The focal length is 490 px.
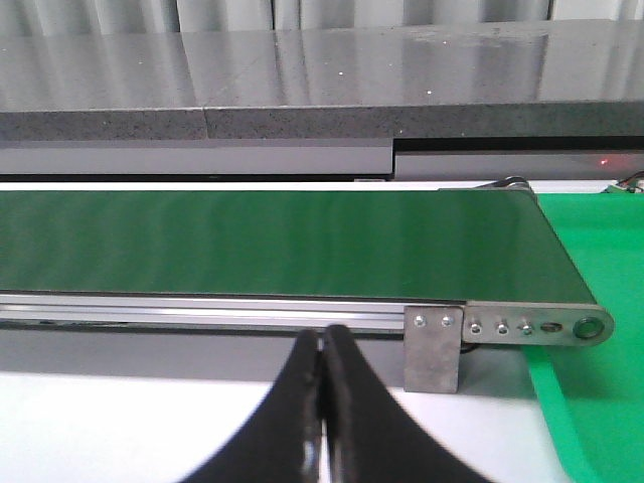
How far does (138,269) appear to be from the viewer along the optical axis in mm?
343

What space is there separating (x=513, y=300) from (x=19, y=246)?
0.36 meters

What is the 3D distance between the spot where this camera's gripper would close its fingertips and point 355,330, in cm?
20.3

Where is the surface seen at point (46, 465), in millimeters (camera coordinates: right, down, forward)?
(-163, 137, 290)

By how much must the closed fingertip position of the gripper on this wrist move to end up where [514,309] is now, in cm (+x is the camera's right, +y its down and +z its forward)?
(10.7, 1.3, 16.5)

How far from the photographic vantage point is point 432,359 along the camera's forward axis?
308mm

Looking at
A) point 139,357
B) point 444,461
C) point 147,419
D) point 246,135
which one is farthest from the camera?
point 246,135

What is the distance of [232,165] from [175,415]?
1.186 feet

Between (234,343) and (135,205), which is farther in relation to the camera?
(135,205)

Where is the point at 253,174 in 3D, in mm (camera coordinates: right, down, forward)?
(-92, -72, 623)

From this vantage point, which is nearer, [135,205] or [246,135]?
[135,205]

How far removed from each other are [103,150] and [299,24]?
1.802ft

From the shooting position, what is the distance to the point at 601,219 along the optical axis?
0.47 meters

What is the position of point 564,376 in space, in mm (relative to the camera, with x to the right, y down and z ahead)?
(155, 95, 323)

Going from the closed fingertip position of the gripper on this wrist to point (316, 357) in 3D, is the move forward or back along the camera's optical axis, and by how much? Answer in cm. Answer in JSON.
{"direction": "back", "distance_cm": 2.0}

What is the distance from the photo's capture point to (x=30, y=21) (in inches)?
40.96

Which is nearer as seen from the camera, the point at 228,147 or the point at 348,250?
the point at 348,250

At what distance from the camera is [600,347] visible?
343 millimetres

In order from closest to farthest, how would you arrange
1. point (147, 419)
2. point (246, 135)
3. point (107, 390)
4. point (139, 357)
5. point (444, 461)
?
point (444, 461) < point (147, 419) < point (107, 390) < point (139, 357) < point (246, 135)

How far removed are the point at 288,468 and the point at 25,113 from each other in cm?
66.1

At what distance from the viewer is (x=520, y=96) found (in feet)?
1.83

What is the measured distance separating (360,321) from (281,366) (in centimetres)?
8.2

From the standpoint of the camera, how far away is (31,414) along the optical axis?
0.33 metres

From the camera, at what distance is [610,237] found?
1.523 ft

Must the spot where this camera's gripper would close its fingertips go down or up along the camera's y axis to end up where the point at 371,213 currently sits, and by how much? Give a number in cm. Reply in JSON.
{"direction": "up", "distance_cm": 4.5}

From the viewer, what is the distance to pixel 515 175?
594mm

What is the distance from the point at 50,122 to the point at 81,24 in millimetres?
567
